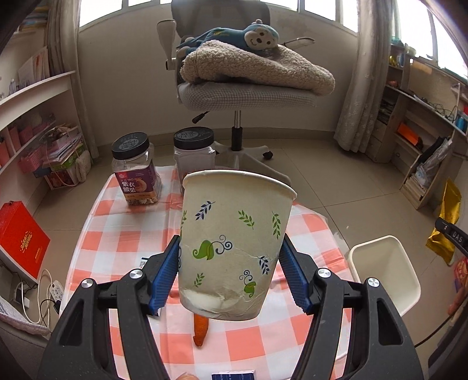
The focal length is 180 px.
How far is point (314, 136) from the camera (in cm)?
140.1
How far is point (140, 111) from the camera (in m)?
1.068
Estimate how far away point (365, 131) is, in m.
1.115
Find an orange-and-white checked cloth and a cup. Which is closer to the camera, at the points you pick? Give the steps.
Orange-and-white checked cloth: pixel (119, 234), depth ≈ 36.4 cm
Cup: pixel (234, 212), depth ≈ 9.0 cm
Compare the depths: 9.0 < 36.4
Closer to the camera: cup
